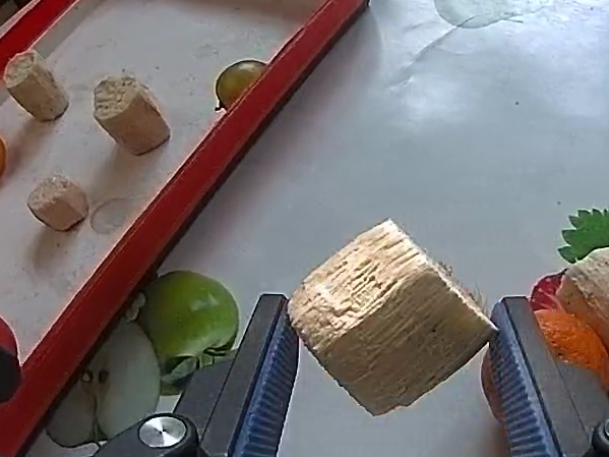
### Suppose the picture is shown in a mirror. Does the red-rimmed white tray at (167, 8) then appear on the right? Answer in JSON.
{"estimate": "yes"}

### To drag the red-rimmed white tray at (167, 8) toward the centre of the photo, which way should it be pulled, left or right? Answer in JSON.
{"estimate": "right"}

